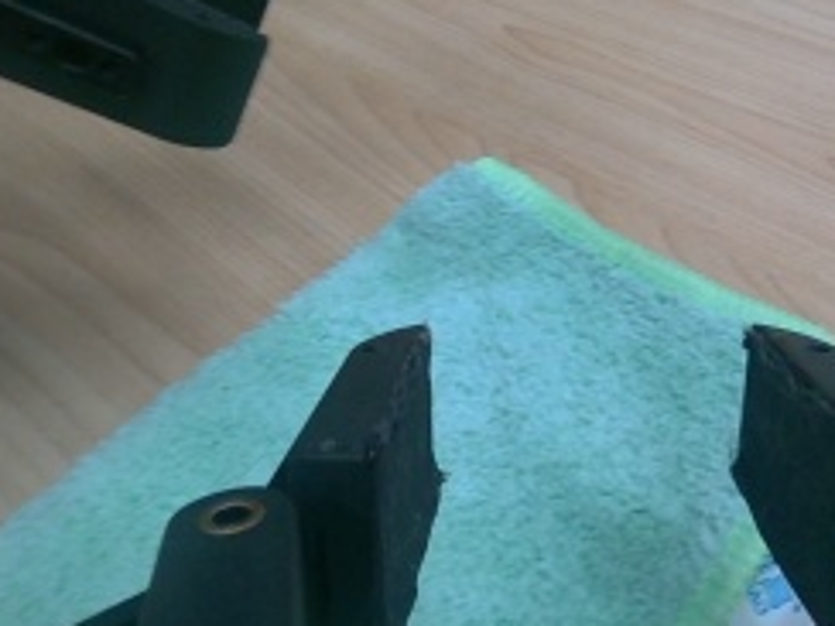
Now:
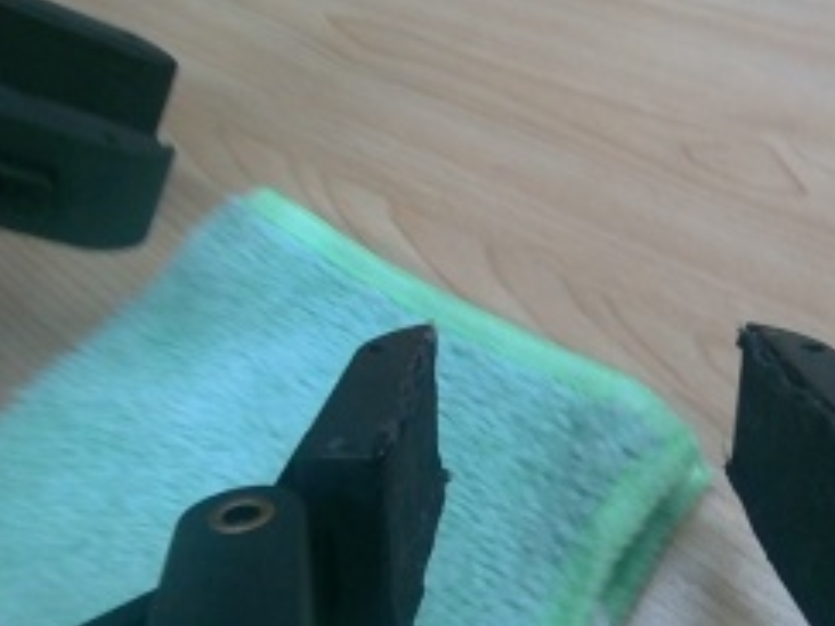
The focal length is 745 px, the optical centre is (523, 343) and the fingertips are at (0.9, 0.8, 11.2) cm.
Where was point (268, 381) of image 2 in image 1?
[494, 313]
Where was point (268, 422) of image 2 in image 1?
[498, 344]
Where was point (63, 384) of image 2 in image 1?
[315, 302]
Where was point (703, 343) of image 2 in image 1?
out of view
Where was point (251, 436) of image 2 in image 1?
[483, 353]
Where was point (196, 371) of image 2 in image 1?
[429, 301]
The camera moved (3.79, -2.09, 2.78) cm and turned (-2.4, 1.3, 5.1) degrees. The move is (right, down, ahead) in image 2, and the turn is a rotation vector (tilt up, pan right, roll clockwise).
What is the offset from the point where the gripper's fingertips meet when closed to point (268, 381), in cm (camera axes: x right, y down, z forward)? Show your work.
Match in image 1: (494, 313)
Lens distortion: small
Corrected for the turn = (494, 313) rotated by (2.4, -1.3, -5.1) degrees = (473, 285)
Disparity in x = 473 - 268 = 205 px
Pixels from centre = 473 - 523 = -50 px
Depth = (focal length × move right - pixels from centre × move ahead) / disparity = (745 × 3.79 - (-50) × 2.78) / 205 = (2823.55 - (-139)) / 205 = 2962.55 / 205 = 14.5 cm
Right of the camera = (x - centre x) × depth / focal length = (268 - 523) × 14.5 / 745 = -5.0 cm
Down from the camera = (y - centre y) × depth / focal length = (381 - 343) × 14.5 / 745 = 0.7 cm
From the fingertips = (right, down, depth) - fingertips = (-5.0, 0.7, 14.5) - (0.9, 0.8, 11.2) = (-5.9, -0.1, 3.3) cm
Is that point where the fingertips would close? no
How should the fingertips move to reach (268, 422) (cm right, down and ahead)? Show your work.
Match in image 1: (498, 344)
Lens distortion: small
Corrected for the turn = (498, 344) rotated by (2.4, -1.3, -5.1) degrees = (480, 316)
Disparity in x = 480 - 268 = 212 px
Pixels from centre = 480 - 523 = -43 px
Depth = (focal length × move right - pixels from centre × move ahead) / disparity = (745 × 3.79 - (-43) × 2.78) / 212 = (2823.55 - (-119.54)) / 212 = 2943.09 / 212 = 13.9 cm
Right of the camera = (x - centre x) × depth / focal length = (268 - 523) × 13.9 / 745 = -4.8 cm
Down from the camera = (y - centre y) × depth / focal length = (422 - 343) × 13.9 / 745 = 1.5 cm
From the fingertips = (right, down, depth) - fingertips = (-4.8, 1.5, 13.9) - (0.9, 0.8, 11.2) = (-5.7, 0.7, 2.7) cm
Is that point where the fingertips would close? no
